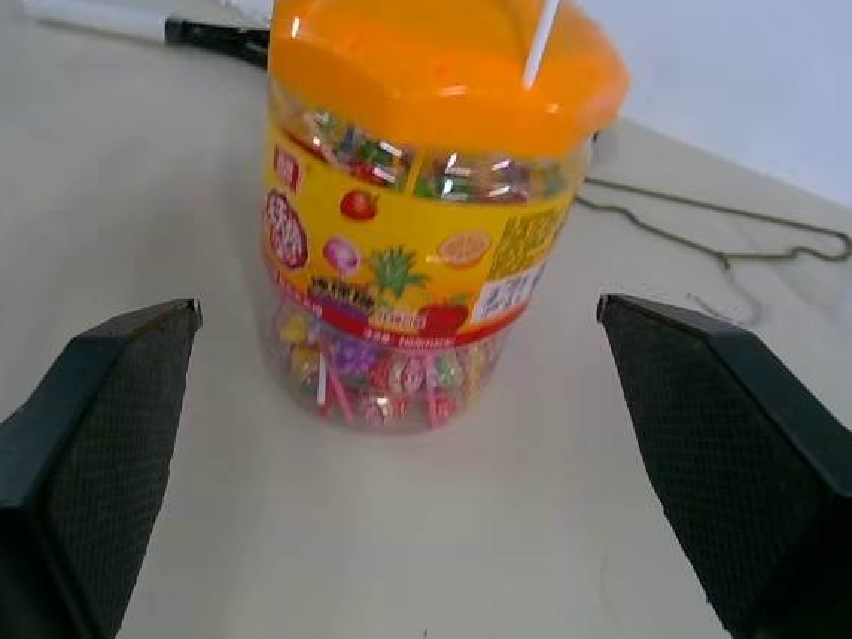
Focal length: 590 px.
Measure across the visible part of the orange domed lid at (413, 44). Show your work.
Physical size ≈ 12.4 cm
Endpoints: (273, 27), (625, 71)
Size in the image = √((625 − 273)² + (71 − 27)²) = 355 px
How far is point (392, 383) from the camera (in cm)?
27.3
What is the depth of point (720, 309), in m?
0.420
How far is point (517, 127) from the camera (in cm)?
18.7
